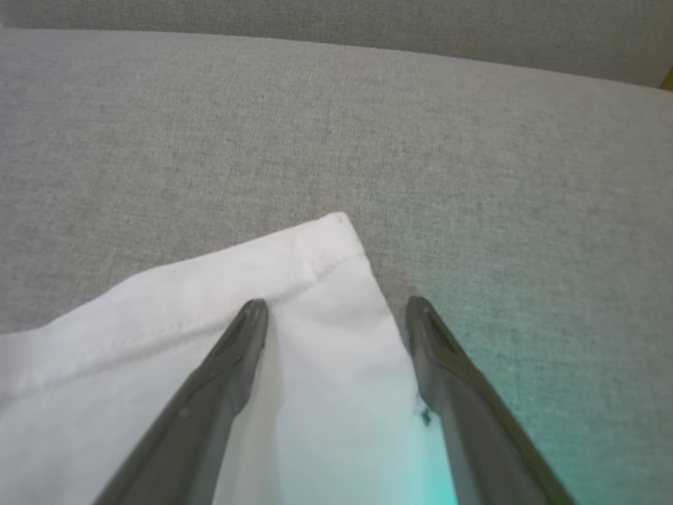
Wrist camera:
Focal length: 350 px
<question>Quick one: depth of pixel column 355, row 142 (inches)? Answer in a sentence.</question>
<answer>In this image, the depth of pixel column 355, row 142 is roughly 5.0 in.</answer>
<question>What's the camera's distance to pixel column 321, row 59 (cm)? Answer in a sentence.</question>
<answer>In camera coordinates, pixel column 321, row 59 has a depth of 15.4 cm.</answer>
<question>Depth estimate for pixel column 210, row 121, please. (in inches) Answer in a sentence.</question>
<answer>Along the camera's viewing axis, pixel column 210, row 121 is 5.1 in out.</answer>
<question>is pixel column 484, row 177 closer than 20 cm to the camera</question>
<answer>yes</answer>
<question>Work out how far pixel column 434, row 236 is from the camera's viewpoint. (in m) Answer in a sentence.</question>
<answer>Pixel column 434, row 236 is at a depth of 0.109 m.</answer>
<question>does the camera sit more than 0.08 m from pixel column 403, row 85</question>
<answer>yes</answer>
